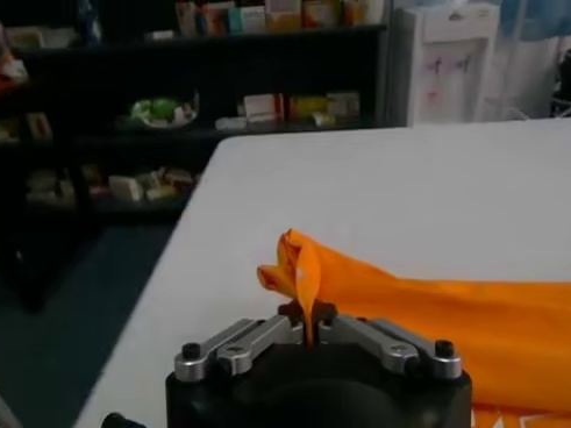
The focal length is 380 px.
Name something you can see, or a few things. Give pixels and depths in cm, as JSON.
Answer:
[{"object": "cloth", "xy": [470, 332], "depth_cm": 26.7}]

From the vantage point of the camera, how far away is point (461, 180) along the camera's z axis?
0.44m

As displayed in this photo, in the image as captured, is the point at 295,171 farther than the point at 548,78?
No

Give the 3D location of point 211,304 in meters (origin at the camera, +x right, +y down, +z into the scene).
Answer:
(-0.059, 0.071, 0.303)

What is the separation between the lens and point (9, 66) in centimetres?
140.6

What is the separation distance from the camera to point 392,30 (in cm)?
153.9

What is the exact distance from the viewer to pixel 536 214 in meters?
0.37

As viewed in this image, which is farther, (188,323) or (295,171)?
(295,171)

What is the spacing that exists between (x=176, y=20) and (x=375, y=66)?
89.5 centimetres

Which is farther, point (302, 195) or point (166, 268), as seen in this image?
point (302, 195)

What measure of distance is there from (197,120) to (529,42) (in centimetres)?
151.4

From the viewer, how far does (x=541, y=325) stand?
26.6 cm

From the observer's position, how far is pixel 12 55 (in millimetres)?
1444

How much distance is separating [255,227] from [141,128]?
57.82 inches

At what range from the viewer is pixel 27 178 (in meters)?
2.03

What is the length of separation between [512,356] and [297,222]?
0.710 ft

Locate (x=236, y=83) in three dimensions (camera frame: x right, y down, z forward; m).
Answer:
(-0.225, -0.600, 1.769)

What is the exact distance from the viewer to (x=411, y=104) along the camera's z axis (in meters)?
1.47
